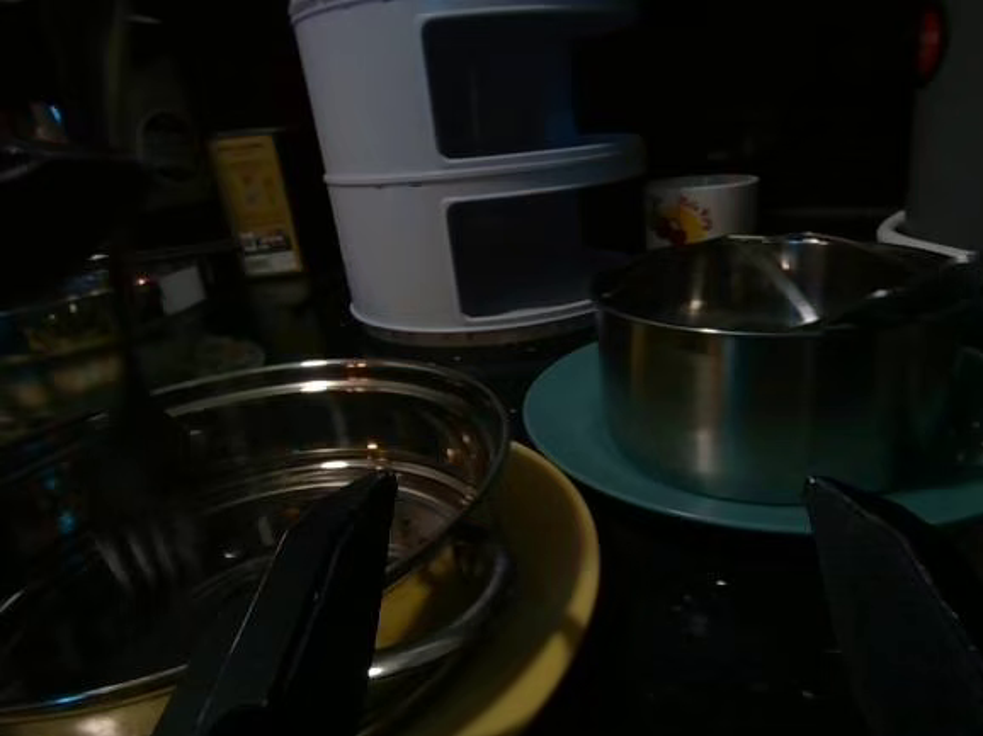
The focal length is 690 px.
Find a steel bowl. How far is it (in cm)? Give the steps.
Position in the image: (735, 400)
Endpoints: (604, 385), (958, 350)
Apparent size = sqrt((958 - 604)^2 + (385 - 350)^2) = 356 px
True size: about 12.7 cm
Depth = focal length * true size / apparent size = 690 * 12.7 / 356 = 24.6 cm
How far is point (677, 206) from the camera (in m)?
0.495
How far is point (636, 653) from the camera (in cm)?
19.8
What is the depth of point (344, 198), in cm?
46.3
